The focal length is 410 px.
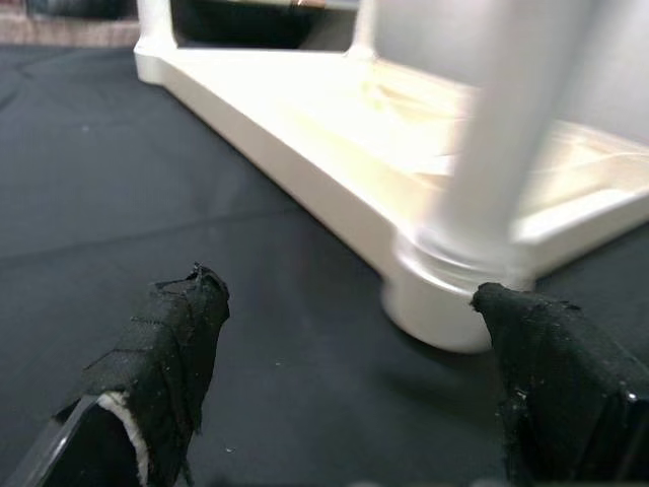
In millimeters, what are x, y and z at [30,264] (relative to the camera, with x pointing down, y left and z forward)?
(9, 134, 186)

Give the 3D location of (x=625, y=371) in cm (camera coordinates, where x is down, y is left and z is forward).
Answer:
(1.9, -4.5, 6.2)

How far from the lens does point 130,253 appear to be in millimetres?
202

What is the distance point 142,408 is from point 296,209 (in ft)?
0.653

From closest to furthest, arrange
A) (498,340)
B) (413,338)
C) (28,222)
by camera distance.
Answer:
(498,340), (413,338), (28,222)

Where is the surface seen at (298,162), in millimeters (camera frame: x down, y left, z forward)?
(-48, 17, 245)

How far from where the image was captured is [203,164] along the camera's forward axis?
0.299 meters

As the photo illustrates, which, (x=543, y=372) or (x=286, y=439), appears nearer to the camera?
(x=543, y=372)

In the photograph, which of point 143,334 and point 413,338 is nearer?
point 143,334

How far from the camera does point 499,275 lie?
146 millimetres

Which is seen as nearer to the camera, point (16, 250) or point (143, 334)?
point (143, 334)

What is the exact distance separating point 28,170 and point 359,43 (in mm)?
475

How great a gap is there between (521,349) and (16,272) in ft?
0.659

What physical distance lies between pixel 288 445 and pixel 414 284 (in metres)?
0.070

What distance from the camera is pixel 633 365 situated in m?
0.063

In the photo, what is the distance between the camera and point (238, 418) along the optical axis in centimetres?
13.3

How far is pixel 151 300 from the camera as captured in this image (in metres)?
0.079

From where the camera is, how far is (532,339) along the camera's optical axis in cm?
8.0

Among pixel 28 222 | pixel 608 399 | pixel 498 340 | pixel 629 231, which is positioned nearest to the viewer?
pixel 608 399

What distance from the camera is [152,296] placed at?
81 millimetres

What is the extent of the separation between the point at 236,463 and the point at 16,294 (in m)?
0.120

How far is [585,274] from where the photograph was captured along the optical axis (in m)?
0.230

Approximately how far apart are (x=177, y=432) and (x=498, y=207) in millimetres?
114
